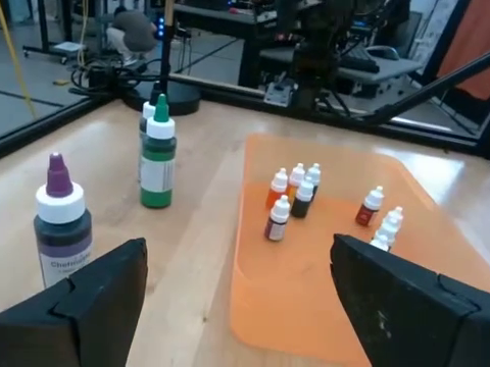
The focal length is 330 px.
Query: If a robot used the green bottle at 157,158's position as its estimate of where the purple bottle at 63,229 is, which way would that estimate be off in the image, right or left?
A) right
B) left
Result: A
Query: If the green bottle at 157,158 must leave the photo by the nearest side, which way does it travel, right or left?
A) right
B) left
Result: B
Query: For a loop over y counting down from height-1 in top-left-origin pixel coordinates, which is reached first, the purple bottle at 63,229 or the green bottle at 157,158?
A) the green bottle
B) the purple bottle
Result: B
